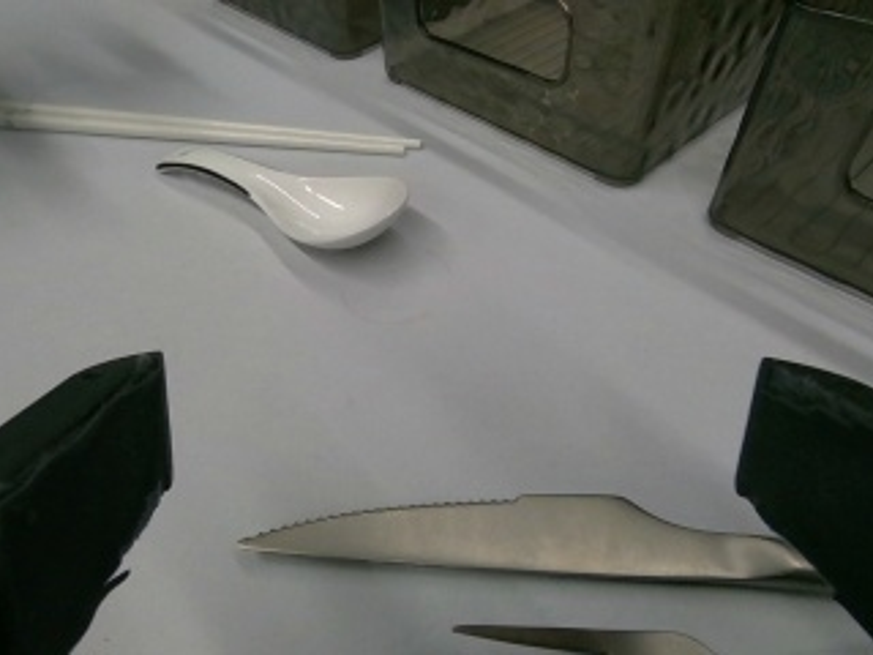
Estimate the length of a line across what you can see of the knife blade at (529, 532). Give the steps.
Real size ≈ 1.9 cm
Opposite edges: (528, 572), (531, 495)
Apparent size = √((531 − 528)² + (572 − 495)²) = 77 px
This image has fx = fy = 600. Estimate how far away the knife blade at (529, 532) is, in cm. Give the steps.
Distance = focal length × real size / apparent size = 600 × 1.9 / 77 = 14.8 cm
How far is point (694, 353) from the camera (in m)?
0.179
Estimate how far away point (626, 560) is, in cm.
13.9
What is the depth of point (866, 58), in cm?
15.4
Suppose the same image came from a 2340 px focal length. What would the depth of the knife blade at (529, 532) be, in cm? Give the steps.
Distance = focal length × real size / apparent size = 2340 × 1.9 / 77 = 57.7 cm
